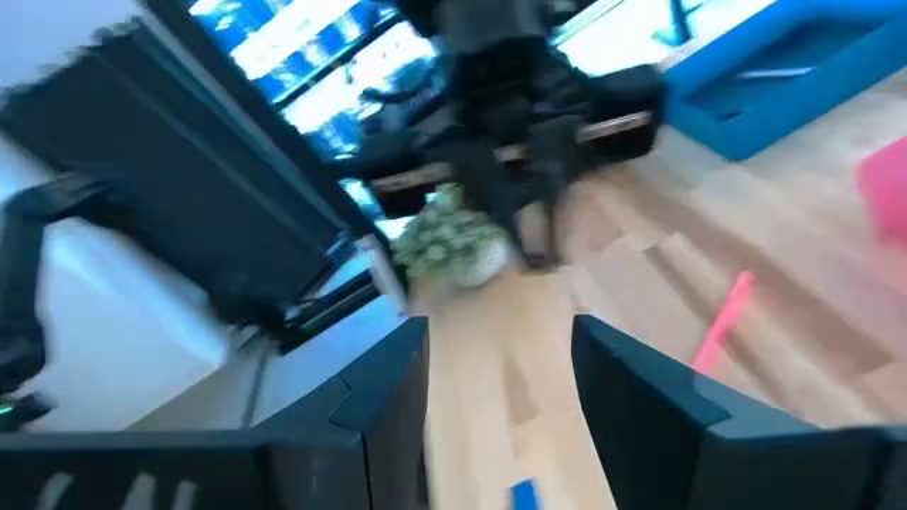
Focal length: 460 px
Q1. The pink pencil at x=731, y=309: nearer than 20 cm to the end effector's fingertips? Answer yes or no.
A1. no

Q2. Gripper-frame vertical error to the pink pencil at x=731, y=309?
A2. 14.3 cm down

